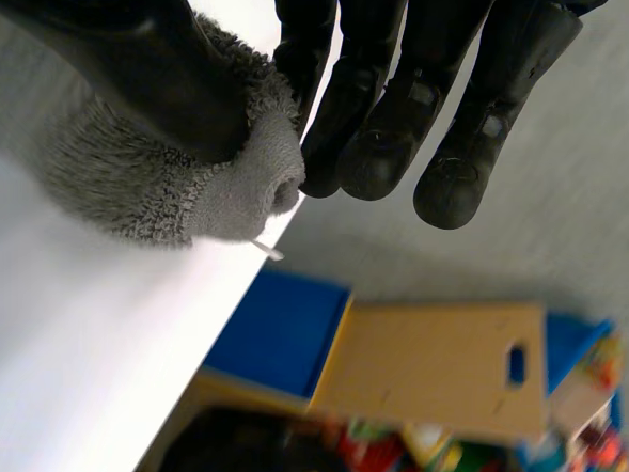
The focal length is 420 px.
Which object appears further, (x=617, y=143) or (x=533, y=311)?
(x=533, y=311)

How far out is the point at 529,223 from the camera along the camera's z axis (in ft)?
2.49

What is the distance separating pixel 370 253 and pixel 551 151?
1.429 ft

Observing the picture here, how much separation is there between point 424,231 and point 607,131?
35.5cm

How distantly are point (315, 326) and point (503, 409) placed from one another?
0.42 m

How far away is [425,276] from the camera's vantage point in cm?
94.8

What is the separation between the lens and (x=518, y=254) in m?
0.81

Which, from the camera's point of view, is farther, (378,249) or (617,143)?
(378,249)

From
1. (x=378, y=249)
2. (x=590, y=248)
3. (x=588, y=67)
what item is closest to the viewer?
(x=588, y=67)

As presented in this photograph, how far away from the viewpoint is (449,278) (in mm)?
925

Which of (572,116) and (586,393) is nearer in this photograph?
(572,116)

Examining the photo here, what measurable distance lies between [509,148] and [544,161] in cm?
5.7

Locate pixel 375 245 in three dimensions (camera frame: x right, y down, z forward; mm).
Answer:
(137, 20, 947)

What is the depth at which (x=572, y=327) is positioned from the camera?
2.764ft

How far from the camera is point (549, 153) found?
0.66 meters

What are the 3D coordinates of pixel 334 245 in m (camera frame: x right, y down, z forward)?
(0.048, 0.021, 1.000)

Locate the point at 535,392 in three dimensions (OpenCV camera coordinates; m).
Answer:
(0.390, 0.276, 0.741)

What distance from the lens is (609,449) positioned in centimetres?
82.1

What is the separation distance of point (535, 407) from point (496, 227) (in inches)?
12.62

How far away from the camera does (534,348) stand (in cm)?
80.3

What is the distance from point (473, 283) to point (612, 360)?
294 mm

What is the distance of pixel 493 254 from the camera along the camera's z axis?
0.83 m

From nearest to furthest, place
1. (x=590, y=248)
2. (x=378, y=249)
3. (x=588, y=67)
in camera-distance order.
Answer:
(x=588, y=67), (x=590, y=248), (x=378, y=249)
